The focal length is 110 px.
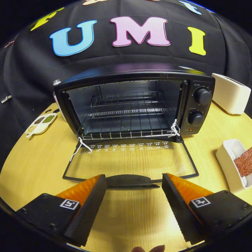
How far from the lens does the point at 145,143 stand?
0.281m

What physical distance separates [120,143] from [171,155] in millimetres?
131

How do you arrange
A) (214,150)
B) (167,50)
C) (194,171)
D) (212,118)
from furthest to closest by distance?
(167,50), (212,118), (214,150), (194,171)

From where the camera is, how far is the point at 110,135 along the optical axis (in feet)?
0.862

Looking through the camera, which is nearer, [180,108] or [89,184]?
[89,184]

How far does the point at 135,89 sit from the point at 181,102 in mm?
294

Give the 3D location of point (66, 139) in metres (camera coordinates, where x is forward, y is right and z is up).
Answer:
(0.331, -0.192, -0.049)

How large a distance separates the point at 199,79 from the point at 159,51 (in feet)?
1.835

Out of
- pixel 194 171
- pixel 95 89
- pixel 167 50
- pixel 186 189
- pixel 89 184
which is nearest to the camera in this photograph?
pixel 186 189

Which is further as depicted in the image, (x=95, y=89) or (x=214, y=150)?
(x=95, y=89)

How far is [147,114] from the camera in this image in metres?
0.341

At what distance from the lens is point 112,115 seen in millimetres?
353

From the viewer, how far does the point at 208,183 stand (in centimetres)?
16.0

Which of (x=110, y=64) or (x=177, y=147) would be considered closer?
(x=177, y=147)

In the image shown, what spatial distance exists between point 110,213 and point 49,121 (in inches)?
17.93

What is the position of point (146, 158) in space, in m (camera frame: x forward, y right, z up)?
(0.243, 0.045, -0.083)

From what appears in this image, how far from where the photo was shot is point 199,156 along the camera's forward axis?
223 millimetres

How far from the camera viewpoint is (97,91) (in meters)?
0.455

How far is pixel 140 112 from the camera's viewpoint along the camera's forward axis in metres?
0.350

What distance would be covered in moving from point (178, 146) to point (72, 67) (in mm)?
742

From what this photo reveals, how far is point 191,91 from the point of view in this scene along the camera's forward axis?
0.183m

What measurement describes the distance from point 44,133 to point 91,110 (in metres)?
0.230

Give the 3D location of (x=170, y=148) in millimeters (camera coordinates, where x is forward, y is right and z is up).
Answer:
(255, 107, -63)
